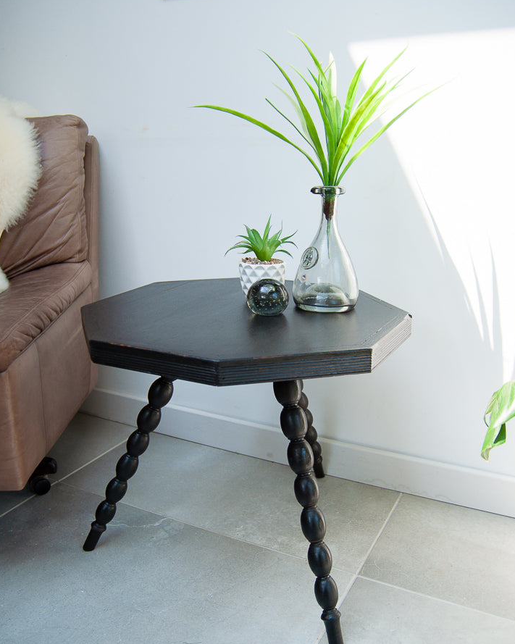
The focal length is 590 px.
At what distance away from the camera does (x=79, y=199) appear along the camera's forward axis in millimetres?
1609

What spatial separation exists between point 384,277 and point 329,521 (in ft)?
2.00

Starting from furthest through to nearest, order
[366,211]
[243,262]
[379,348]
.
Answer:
[366,211] > [243,262] > [379,348]

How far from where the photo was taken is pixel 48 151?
1.56m

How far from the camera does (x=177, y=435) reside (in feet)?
6.07

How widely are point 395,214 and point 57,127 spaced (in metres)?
0.93

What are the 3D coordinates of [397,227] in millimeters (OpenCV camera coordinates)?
(341, -232, 1445)

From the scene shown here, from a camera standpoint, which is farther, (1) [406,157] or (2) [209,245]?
(2) [209,245]

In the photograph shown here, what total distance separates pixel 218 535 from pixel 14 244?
923mm

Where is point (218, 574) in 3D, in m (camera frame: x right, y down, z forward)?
(-0.08, 0.52, 1.24)

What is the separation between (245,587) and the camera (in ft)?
3.95

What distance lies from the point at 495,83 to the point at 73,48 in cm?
123

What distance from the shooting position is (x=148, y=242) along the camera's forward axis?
5.84 ft

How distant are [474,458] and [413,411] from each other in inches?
6.9

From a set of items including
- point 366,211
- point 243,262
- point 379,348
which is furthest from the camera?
point 366,211

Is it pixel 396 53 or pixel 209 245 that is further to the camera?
pixel 209 245

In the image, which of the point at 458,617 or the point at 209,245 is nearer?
the point at 458,617

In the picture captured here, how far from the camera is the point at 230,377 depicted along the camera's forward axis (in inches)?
36.1

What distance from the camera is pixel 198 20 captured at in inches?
61.6

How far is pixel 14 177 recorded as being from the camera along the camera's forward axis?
1507mm

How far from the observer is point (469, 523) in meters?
1.43

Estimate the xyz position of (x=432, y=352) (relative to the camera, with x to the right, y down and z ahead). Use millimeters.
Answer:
(433, 75, 1475)

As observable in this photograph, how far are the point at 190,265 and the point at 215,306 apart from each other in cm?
54
